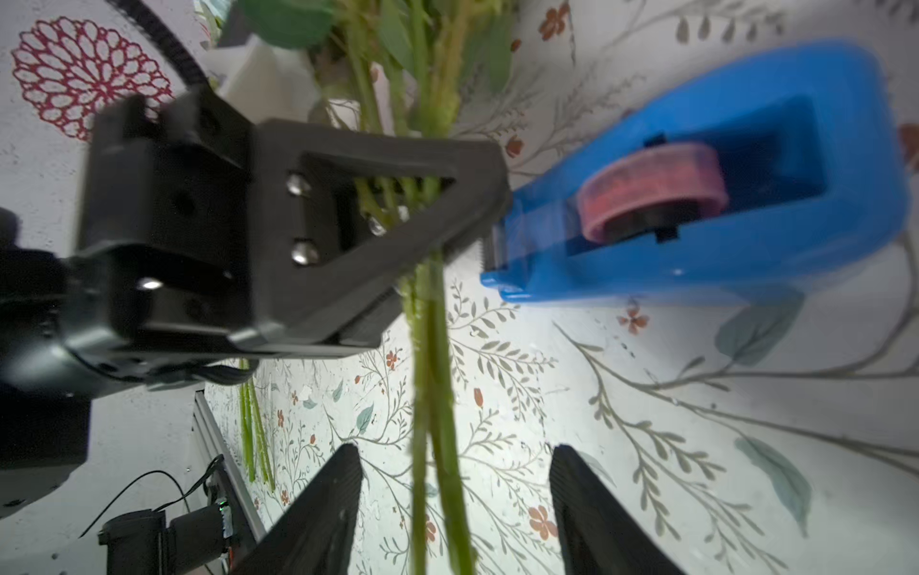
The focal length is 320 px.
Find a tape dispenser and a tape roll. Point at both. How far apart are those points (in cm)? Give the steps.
Tape dispenser: at (722, 249), depth ≈ 8.1 cm
Tape roll: at (652, 188), depth ≈ 8.4 cm
Offset across the image ≈ 2.2 cm
Depth offset = 8.4 − 8.1 = 0.3 cm
Total distance = √(offset across the image² + depth offset²) = √(2.2² + 0.3²) = 2.2 cm
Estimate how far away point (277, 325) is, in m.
0.09
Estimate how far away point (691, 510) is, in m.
0.12
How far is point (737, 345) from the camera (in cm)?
11.4
